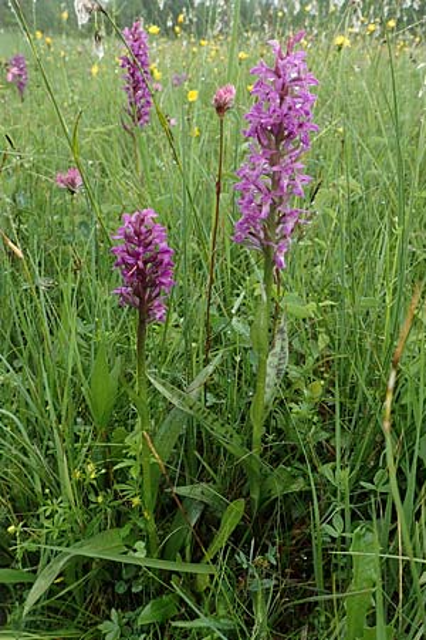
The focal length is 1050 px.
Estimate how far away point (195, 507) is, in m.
0.587
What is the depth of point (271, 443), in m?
0.628
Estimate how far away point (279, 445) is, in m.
0.633
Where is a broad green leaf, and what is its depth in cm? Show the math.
Pixel: (102, 552)
Opposite edges: (41, 571), (213, 568)
Size in the image = √((213 − 41)² + (571 − 568)²) = 172 px
True size ≈ 9.0 cm
Distance = focal length × true size ÷ size in the image = 1050 × 9.0 ÷ 172 = 54.9 cm
